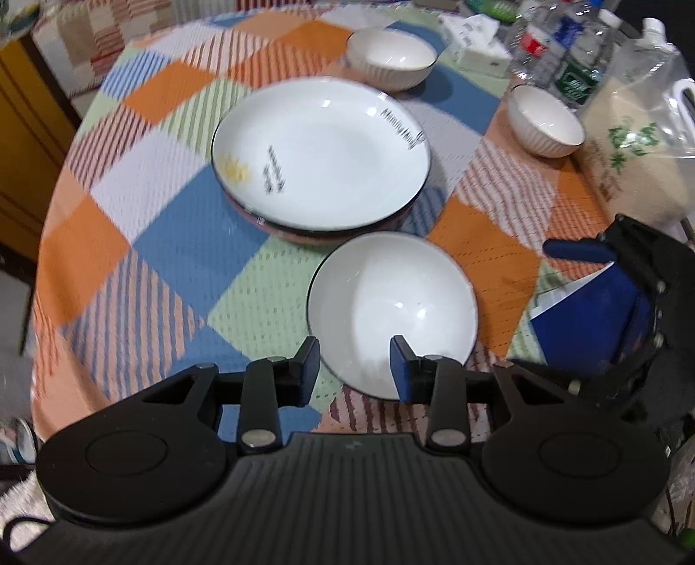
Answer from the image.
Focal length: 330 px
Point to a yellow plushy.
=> no yellow plushy in this image
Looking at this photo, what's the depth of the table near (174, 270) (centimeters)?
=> 27.2
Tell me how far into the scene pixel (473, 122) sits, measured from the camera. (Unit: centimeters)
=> 39.2
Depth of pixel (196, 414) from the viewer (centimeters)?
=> 6.4
